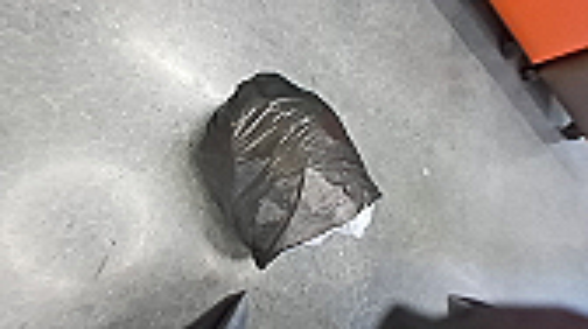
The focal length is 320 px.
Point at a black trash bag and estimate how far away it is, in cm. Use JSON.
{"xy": [292, 187], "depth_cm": 50.6}
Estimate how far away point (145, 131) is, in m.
0.61
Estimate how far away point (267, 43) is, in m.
0.77
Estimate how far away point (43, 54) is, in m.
0.54
